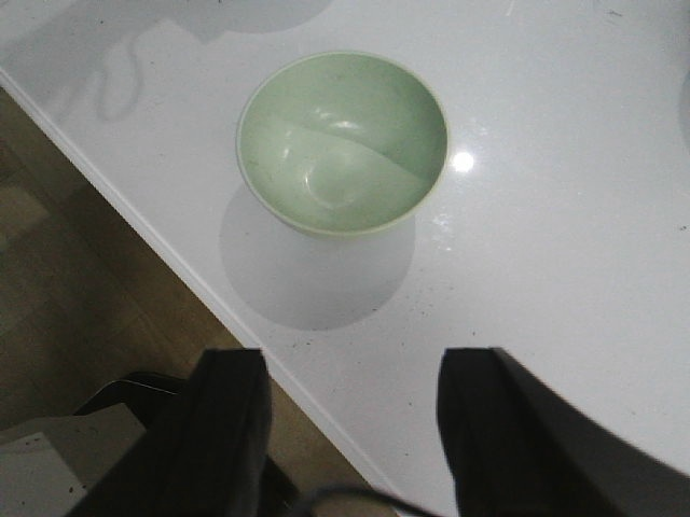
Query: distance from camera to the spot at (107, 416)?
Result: About 86.6 centimeters.
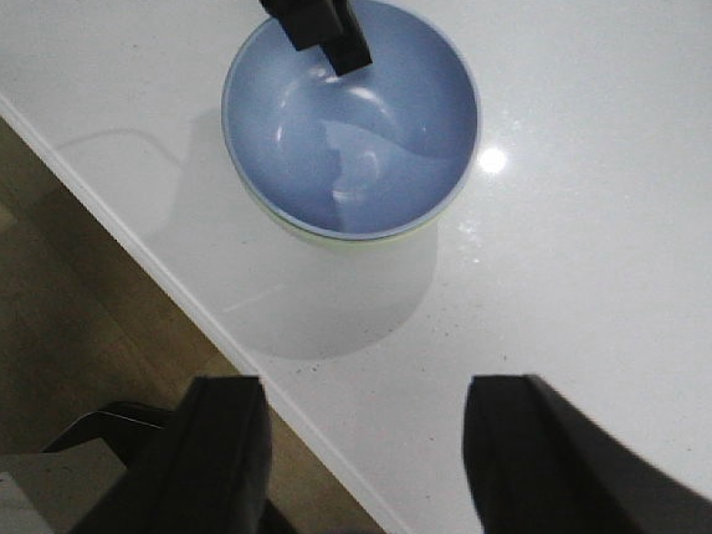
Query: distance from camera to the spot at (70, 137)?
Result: About 39.9 centimeters.
